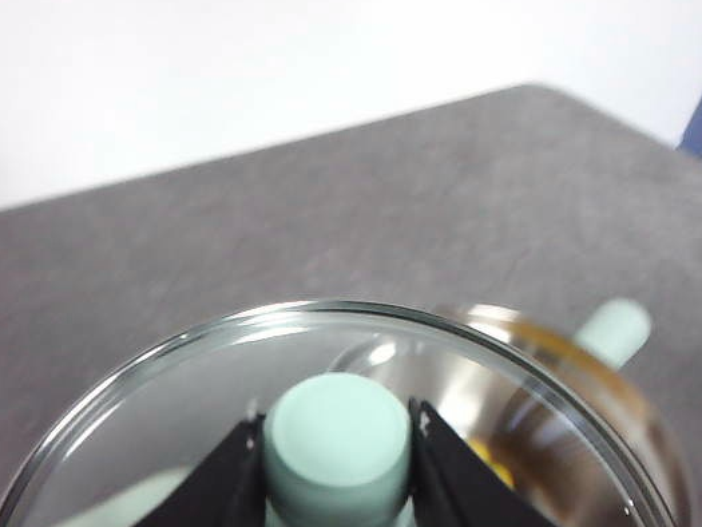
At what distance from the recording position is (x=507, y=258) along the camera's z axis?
601 millimetres

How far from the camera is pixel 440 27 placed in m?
0.773

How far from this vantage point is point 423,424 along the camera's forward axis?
0.108 m

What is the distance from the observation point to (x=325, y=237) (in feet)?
1.935

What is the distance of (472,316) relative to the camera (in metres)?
0.325

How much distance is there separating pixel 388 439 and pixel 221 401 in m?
0.083

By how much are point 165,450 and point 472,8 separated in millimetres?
755

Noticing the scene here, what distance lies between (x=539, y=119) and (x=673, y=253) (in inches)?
11.70

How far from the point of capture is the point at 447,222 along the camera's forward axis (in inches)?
25.07

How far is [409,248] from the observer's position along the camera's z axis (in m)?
0.595

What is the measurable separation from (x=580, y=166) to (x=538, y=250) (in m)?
0.210

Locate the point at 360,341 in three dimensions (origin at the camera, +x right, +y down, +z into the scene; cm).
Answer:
(0.3, 2.5, 19.0)

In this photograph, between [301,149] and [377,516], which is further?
[301,149]

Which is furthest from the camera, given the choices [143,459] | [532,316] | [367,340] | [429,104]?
[429,104]

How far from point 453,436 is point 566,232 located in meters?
0.590

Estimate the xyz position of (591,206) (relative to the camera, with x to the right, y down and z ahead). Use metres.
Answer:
(0.273, -0.064, 0.699)

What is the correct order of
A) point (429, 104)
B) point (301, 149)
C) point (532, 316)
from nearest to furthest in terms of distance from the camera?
point (532, 316) < point (301, 149) < point (429, 104)

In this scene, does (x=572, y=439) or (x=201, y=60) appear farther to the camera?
(x=201, y=60)

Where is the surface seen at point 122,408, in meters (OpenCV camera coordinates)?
(-0.064, 0.041, 0.168)

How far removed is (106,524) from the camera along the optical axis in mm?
153

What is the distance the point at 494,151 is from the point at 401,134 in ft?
0.386

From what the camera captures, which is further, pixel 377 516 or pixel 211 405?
pixel 211 405

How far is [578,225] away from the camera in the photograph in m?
0.666
